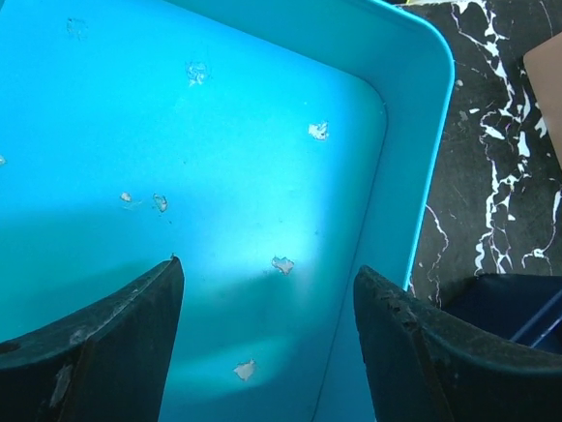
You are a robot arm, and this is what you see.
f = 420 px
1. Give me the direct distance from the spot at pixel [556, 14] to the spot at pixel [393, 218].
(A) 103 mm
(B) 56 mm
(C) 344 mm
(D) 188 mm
D
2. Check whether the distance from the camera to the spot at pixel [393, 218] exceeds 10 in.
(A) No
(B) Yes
A
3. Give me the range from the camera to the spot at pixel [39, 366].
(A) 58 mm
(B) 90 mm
A
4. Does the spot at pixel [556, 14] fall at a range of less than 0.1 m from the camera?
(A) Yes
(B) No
B
